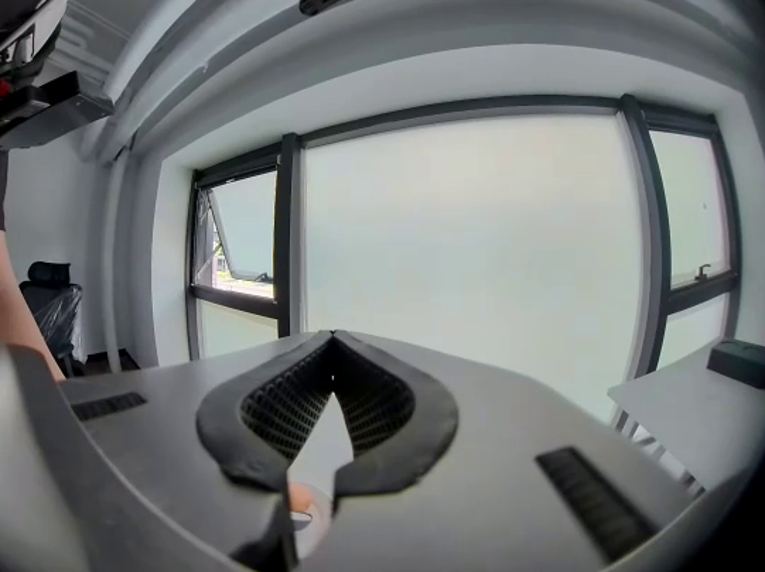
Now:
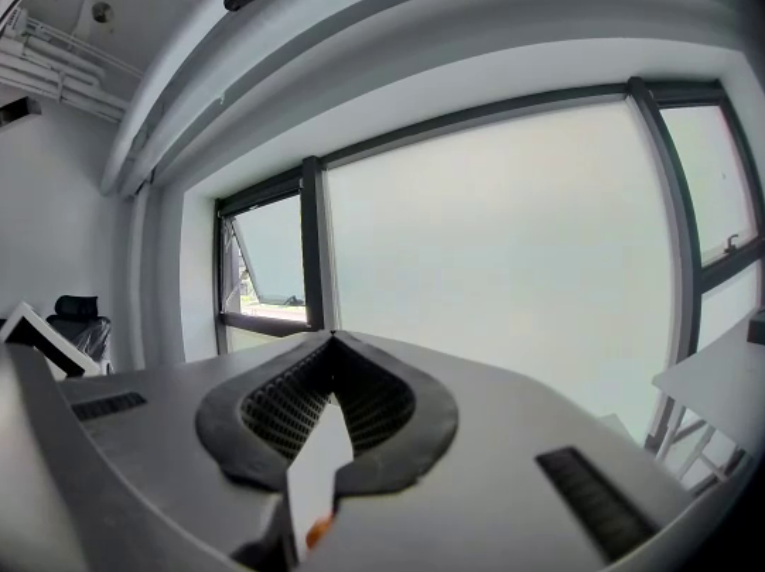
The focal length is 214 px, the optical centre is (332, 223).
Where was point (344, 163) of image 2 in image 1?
[324, 143]
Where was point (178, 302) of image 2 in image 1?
[150, 273]
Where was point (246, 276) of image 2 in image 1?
[220, 250]
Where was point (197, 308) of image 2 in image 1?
[168, 279]
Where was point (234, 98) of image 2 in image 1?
[218, 67]
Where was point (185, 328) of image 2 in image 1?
[156, 299]
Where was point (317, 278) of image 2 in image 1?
[286, 257]
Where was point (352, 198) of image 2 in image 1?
[329, 179]
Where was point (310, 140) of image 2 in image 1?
[291, 116]
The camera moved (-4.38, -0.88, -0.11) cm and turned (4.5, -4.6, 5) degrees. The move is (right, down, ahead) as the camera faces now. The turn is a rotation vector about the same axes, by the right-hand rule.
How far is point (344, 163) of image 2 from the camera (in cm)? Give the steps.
Match in image 1: (324, 143)
Lens distortion: small
Corrected for the turn = (324, 143) rotated by (-4.5, 4.6, -5) degrees = (335, 162)
Shift in x = 335 - 344 = -9 px, too small to triangulate
Depth by eye ≈ 103.9 cm
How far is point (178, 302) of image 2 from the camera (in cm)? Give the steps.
Match in image 1: (150, 273)
Lens distortion: too large to triangulate
Depth by eye ≈ 116.2 cm
